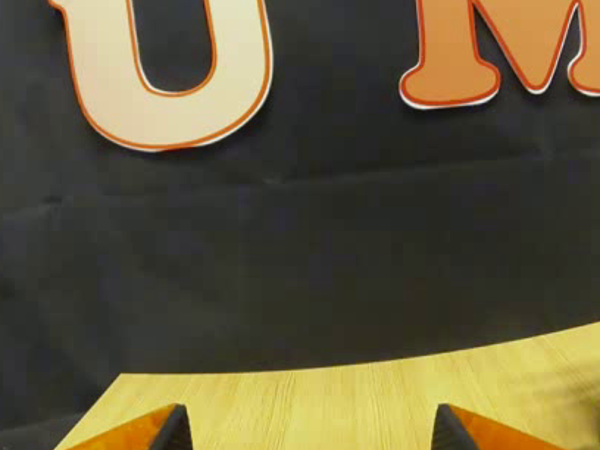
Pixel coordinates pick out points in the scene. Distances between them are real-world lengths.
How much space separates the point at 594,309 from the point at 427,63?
0.563 m

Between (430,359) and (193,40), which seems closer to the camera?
(193,40)

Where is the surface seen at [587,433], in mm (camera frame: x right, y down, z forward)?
(370, 315, 465)

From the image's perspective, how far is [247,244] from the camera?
2.278ft

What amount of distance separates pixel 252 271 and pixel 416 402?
33.8 centimetres

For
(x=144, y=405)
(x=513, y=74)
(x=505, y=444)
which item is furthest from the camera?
(x=144, y=405)

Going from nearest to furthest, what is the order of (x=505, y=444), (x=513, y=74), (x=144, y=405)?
(x=505, y=444), (x=513, y=74), (x=144, y=405)

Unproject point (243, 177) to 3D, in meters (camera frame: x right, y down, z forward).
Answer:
(-0.081, -0.077, 0.659)

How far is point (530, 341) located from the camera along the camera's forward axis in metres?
0.717

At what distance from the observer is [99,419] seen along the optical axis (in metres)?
0.651

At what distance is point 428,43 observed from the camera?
1.849 feet

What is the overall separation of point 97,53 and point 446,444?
725 millimetres

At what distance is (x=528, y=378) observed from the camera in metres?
0.624

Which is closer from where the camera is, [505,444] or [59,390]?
[505,444]

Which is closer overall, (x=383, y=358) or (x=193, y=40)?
(x=193, y=40)

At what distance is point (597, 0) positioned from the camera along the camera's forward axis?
1.635 feet

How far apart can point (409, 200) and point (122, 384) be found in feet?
2.030

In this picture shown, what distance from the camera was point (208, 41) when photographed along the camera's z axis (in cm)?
60.8

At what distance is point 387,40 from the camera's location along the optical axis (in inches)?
22.59

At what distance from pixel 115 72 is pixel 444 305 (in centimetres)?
65.8

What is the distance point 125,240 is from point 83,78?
30.3 cm

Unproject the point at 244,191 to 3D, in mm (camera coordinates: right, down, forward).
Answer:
(-80, -54, 666)

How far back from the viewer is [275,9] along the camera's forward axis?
0.573 meters
